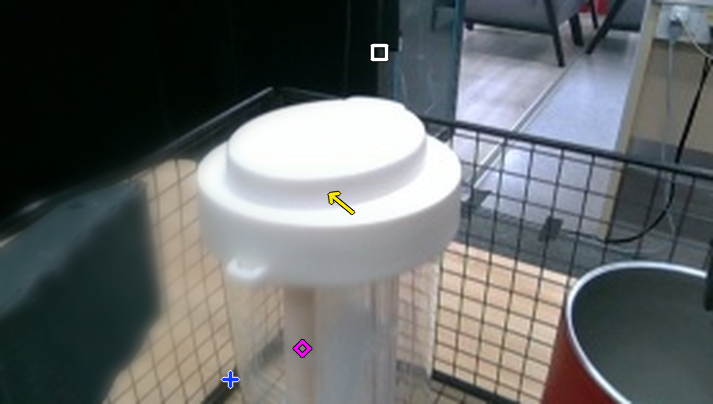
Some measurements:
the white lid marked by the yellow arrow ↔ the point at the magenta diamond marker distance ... 5.0 cm.
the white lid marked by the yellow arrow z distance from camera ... 14.8 cm.
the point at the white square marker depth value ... 139.4 cm.
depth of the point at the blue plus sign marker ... 31.7 cm.
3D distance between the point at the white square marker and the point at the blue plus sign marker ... 118.4 cm.
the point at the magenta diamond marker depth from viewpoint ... 16.7 cm.
